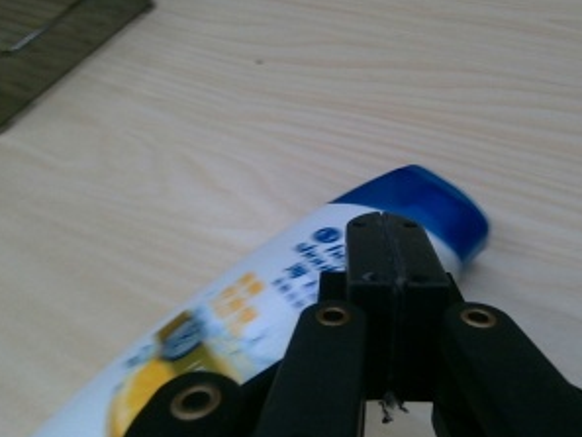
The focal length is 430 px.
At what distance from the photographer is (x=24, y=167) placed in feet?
0.843

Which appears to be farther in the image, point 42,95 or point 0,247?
point 42,95

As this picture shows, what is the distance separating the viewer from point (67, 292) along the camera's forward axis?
0.661ft

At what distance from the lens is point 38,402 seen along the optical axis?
0.176 metres

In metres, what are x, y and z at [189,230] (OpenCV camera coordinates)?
(-0.047, 0.005, 0.206)

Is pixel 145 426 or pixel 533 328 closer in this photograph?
pixel 145 426

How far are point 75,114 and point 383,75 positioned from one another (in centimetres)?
18.8

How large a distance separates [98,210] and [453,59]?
208 millimetres

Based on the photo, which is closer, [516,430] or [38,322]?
[516,430]

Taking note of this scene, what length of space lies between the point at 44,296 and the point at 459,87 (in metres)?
0.228

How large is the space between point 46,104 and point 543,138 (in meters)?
0.293

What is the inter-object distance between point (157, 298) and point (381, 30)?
204mm

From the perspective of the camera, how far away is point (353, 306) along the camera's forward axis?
0.238ft

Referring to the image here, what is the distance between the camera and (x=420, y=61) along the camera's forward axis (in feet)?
0.783

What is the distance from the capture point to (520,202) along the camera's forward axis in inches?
6.91

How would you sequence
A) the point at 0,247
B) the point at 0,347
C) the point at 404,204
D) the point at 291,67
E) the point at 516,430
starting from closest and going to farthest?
the point at 516,430
the point at 404,204
the point at 0,347
the point at 0,247
the point at 291,67

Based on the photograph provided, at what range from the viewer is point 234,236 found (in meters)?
0.199

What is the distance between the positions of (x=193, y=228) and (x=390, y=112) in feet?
0.382

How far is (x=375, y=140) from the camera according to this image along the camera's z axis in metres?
0.213

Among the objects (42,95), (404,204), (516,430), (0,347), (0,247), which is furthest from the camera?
(42,95)

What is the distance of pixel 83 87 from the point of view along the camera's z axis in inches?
11.42

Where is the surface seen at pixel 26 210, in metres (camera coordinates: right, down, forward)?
(-0.136, -0.004, 0.237)

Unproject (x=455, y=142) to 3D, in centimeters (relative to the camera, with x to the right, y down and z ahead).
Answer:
(8.1, -3.8, 20.1)
